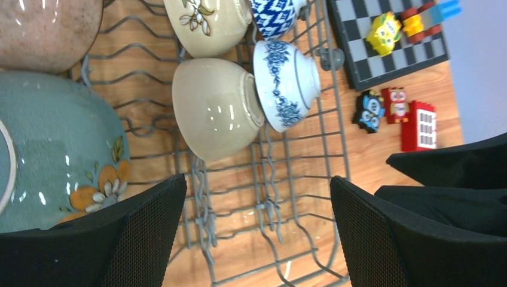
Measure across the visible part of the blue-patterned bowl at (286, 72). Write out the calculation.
Real size ≈ 9.8 cm
Opposite edges: (280, 40), (295, 124)
Apparent size = √((295 - 280)² + (124 - 40)²) = 85 px
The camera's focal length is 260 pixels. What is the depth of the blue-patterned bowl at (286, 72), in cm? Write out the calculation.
Depth = focal length × real size / apparent size = 260 × 9.8 / 85 = 30.0 cm
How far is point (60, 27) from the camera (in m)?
0.199
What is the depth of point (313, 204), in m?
0.408
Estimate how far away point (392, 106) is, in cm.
48.2
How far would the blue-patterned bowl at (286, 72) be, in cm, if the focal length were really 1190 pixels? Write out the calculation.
Depth = focal length × real size / apparent size = 1190 × 9.8 / 85 = 137.2 cm
